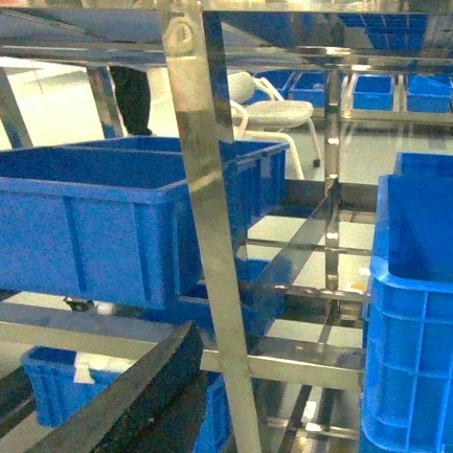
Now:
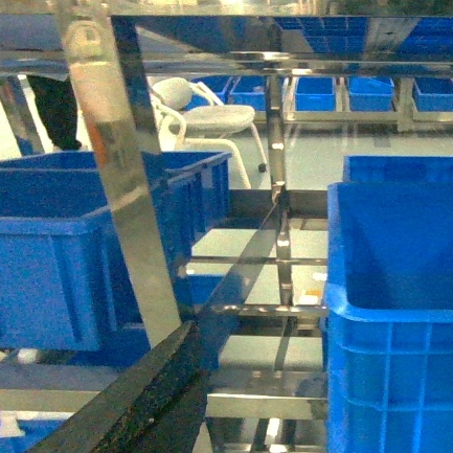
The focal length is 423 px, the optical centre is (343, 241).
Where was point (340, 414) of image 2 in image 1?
[375, 378]
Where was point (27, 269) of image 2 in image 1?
[111, 232]
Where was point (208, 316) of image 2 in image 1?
[258, 292]
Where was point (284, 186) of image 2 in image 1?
[336, 179]
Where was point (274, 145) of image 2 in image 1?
[330, 140]
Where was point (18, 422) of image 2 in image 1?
[90, 371]
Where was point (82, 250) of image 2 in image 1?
[156, 218]
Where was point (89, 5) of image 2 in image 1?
[185, 3]
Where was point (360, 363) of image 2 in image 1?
[396, 328]
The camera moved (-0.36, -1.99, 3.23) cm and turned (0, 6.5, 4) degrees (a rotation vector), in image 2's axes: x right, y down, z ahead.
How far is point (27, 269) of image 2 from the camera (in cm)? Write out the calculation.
Same point in image 1: (111, 232)
Lens distortion: small
Corrected for the turn = (111, 232) rotated by (0, -6.5, -4) degrees = (44, 250)
Parallax in y = 250 - 269 = -19 px
Pixels from centre = 250 - 241 = 9 px
Depth = (focal length * move down - pixels from centre * move ahead) / parallax = (423 * (-1.99) - 9 * 3.23) / (-19) = (-841.77 - 29.07) / (-19) = -870.84 / (-19) = 45.8 cm
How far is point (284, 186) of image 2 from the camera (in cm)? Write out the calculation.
Same point in image 1: (336, 179)
Lens distortion: small
Corrected for the turn = (336, 179) rotated by (0, -6.5, -4) degrees = (283, 181)
Parallax in y = 181 - 186 = -5 px, too small to triangulate
Depth ~ 111.3 cm
